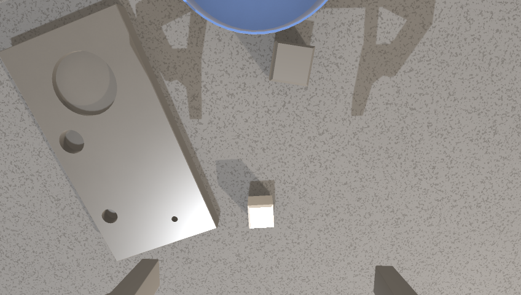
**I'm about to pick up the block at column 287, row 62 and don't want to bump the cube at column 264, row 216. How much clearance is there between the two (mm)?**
84

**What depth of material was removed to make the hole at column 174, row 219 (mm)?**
4

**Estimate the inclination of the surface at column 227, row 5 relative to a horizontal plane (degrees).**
0

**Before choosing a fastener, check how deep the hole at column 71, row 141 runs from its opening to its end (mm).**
7

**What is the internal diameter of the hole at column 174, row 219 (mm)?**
5

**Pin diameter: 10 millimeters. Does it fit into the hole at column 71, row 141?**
Yes

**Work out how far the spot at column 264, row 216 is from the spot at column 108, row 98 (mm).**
132

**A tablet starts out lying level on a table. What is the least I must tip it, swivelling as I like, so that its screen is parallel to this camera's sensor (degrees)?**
15

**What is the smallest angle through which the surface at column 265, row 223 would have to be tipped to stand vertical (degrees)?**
88

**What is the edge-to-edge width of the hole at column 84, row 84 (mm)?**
41

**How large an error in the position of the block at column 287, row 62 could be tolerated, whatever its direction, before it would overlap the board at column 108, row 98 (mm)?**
72

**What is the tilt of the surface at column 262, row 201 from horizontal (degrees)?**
90

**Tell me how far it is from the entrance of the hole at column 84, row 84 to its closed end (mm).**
4

